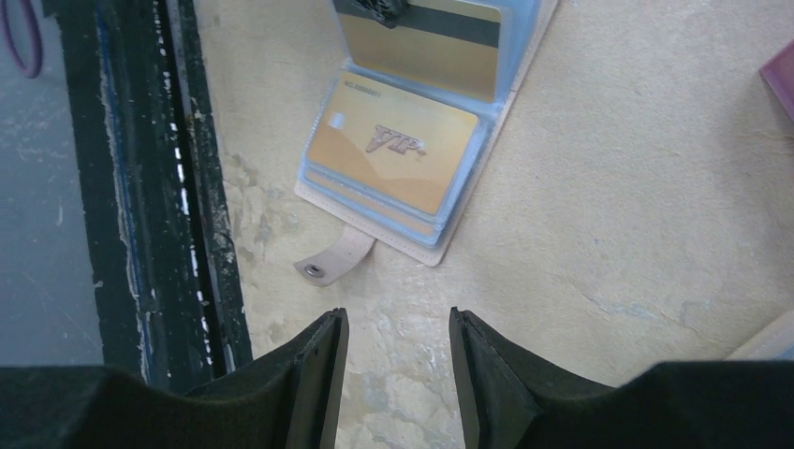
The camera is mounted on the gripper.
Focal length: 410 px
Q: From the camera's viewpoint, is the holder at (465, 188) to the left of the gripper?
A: no
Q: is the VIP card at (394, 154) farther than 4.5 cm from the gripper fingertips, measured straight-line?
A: yes
